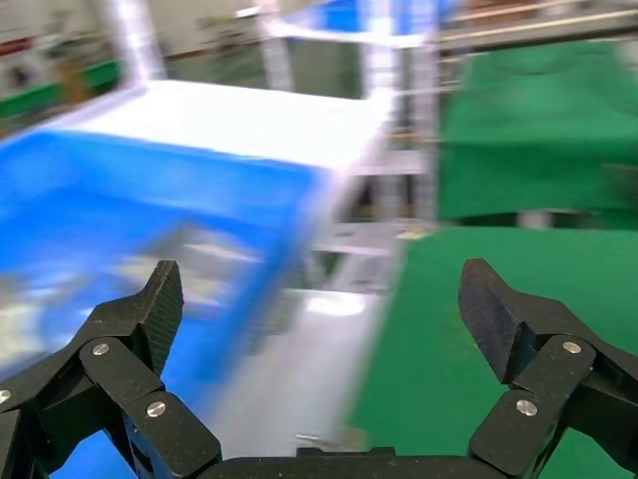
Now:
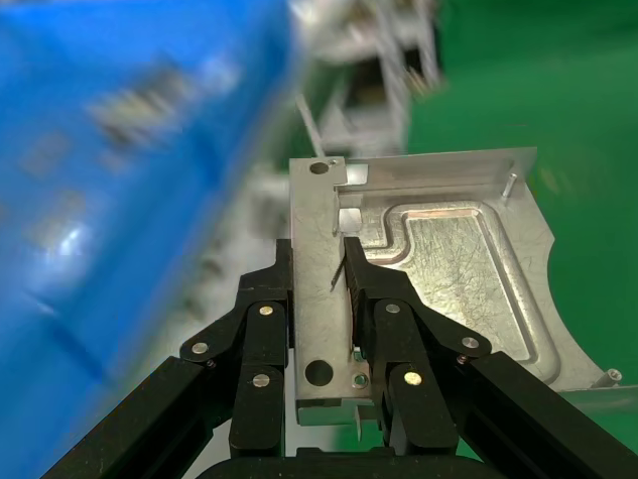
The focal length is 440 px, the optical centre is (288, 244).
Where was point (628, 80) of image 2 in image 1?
[614, 299]
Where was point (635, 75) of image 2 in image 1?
[620, 295]
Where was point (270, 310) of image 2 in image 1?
on the gripper
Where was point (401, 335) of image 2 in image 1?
on the gripper
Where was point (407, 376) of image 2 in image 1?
on the gripper
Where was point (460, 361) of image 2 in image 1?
on the gripper
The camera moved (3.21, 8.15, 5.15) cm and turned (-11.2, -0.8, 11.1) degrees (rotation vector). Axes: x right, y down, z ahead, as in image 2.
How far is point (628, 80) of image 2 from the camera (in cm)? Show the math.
Same point in image 1: (614, 299)
Lens distortion: small
With the camera's turn undone = (614, 299) rotated by (11.2, 0.8, -11.1) degrees = (623, 148)
Shift in y = 148 - 80 = 68 px
Pixels from centre = 148 - 244 = -96 px
Depth = (focal length * move down - pixels from centre * move ahead) / shift = (440 * 8.15 - (-96) * 5.15) / 68 = (3586 - (-494.4)) / 68 = 4080.4 / 68 = 60.0 cm
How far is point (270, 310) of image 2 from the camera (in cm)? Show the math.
Same point in image 1: it moves with the camera, so can't triangulate
Depth by eye: about 12.2 cm
